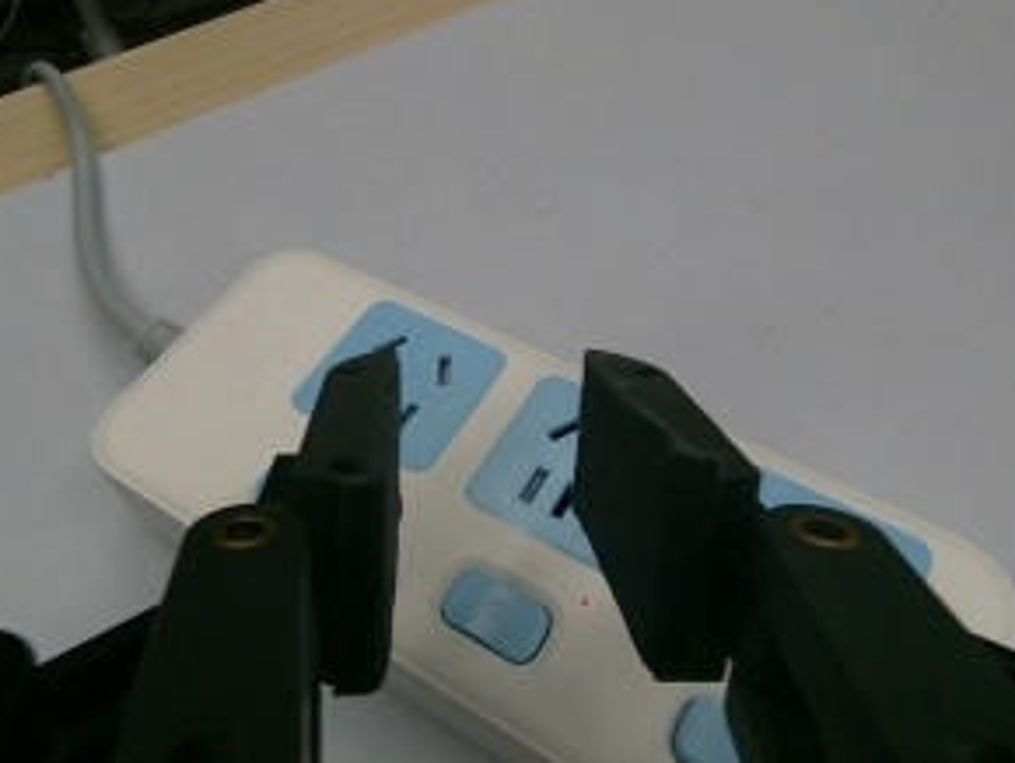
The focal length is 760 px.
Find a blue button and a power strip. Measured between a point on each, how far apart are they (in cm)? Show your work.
Blue button: pixel (491, 610), depth ≈ 12.9 cm
Power strip: pixel (512, 659), depth ≈ 12.4 cm
Gap across the image ≈ 0.7 cm
Depth gap = 12.9 − 12.4 = 0.5 cm
Straight-line distance = √(gap across the image² + depth gap²) = √(0.7² + 0.5²) = 0.9 cm
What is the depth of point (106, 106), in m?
0.30
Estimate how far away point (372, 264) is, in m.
0.22
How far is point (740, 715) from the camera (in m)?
0.08
